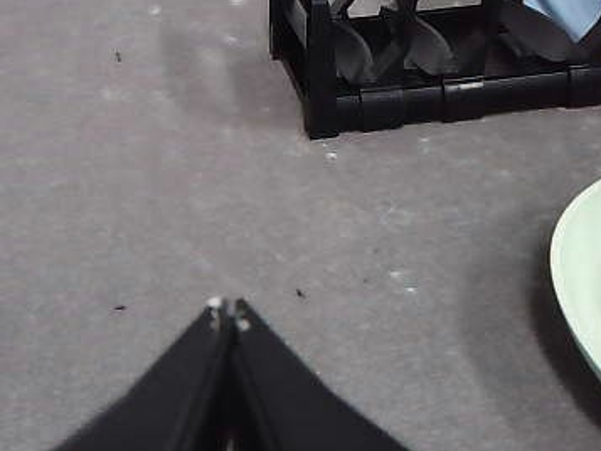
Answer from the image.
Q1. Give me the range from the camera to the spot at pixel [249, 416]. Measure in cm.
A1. Estimated at 10.1 cm.

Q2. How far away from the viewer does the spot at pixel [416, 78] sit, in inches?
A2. Roughly 16.7 in from the viewpoint.

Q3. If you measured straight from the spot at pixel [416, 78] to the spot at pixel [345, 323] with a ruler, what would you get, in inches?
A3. It comes to 7.1 in.

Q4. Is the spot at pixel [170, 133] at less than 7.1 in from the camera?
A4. no

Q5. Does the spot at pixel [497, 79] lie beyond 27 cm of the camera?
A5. yes

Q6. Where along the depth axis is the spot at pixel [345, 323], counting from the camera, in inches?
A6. Roughly 11.7 in from the viewpoint.

